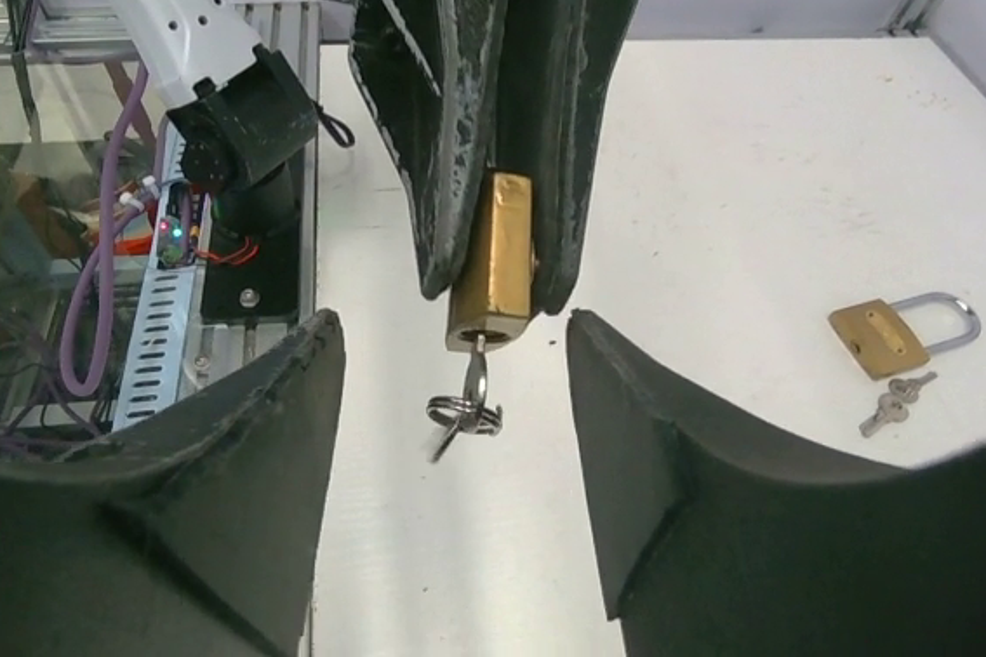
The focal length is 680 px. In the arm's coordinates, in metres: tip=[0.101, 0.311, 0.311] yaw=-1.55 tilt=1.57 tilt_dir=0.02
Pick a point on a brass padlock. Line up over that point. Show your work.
Brass padlock: at (489, 299)
Going straight down, the gripper lands at: (456, 324)
Offset right in the image ≈ 0.004 m
Offset up in the image ≈ -0.018 m, ignoring height (the point only appears above the landing spot because of the viewpoint)
Image right, in the arm's axes = (cos(yaw), sin(yaw)) = (cos(-1.55), sin(-1.55)) = (0.021, -1.000)
Image up, in the arm's axes = (-sin(yaw), cos(yaw)) = (1.000, 0.021)
Move = offset right * image right + offset up * image up = 0.004 * (0.021, -1.000) + (-0.018) * (1.000, 0.021) = (-0.018, -0.004) m
New position = tip + move = (0.101, 0.311) + (-0.018, -0.004) = (0.083, 0.307) m
Distance to move = sqrt((-0.018)^2 + (-0.004)^2) = 0.018 m
Already lined up (within 0.02 m)? 0.018 < 0.02, so yes
